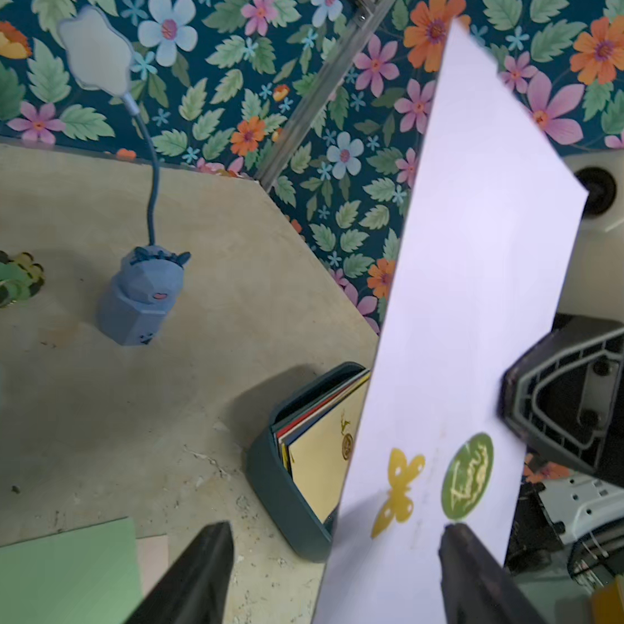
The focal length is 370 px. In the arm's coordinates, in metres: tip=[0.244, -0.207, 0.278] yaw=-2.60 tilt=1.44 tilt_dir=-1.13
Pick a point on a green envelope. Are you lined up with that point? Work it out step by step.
Green envelope: at (32, 590)
Where the gripper would land if lowered straight down: (342, 539)
Error right in the image ≈ -0.052 m
Error up in the image ≈ 0.056 m, ignoring height (the point only appears below the landing spot because of the viewpoint)
Image right, in the arm's axes = (cos(yaw), sin(yaw)) = (cos(-2.60), sin(-2.60)) = (-0.857, -0.516)
Image up, in the arm's axes = (-sin(yaw), cos(yaw)) = (0.516, -0.857)
Move = error right × image right + error up × image up = -0.052 × (-0.857, -0.516) + 0.056 × (0.516, -0.857) = (0.073, -0.021) m
Target = tip + move = (0.244, -0.207) + (0.073, -0.021) = (0.317, -0.228) m
Length of the move = √(0.073² + (-0.021)²) = 0.076 m
Lined up (within 0.02 m)? 0.076 ≥ 0.02, so no
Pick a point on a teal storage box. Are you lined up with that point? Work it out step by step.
Teal storage box: at (281, 502)
Where the gripper would land if lowered straight down: (342, 539)
Error right in the image ≈ 0.104 m, ignoring height (the point only appears left of the landing spot because of the viewpoint)
Error up in the image ≈ 0.152 m
Image right, in the arm's axes = (cos(yaw), sin(yaw)) = (cos(-2.60), sin(-2.60)) = (-0.857, -0.516)
Image up, in the arm's axes = (-sin(yaw), cos(yaw)) = (0.516, -0.857)
Move = error right × image right + error up × image up = 0.104 × (-0.857, -0.516) + 0.152 × (0.516, -0.857) = (-0.011, -0.184) m
Target = tip + move = (0.244, -0.207) + (-0.011, -0.184) = (0.233, -0.391) m
Length of the move = √((-0.011)² + (-0.184)²) = 0.184 m
Lined up (within 0.02 m)? 0.184 ≥ 0.02, so no
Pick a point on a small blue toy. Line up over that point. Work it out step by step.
Small blue toy: at (142, 300)
Where the gripper would land if lowered straight down: (342, 539)
Error right in the image ≈ -0.092 m
Error up in the image ≈ 0.263 m
Image right, in the arm's axes = (cos(yaw), sin(yaw)) = (cos(-2.60), sin(-2.60)) = (-0.857, -0.516)
Image up, in the arm's axes = (-sin(yaw), cos(yaw)) = (0.516, -0.857)
Move = error right × image right + error up × image up = -0.092 × (-0.857, -0.516) + 0.263 × (0.516, -0.857) = (0.215, -0.178) m
Target = tip + move = (0.244, -0.207) + (0.215, -0.178) = (0.459, -0.385) m
Length of the move = √(0.215² + (-0.178)²) = 0.279 m
Lined up before the move (within 0.02 m)? 0.279 ≥ 0.02, so no
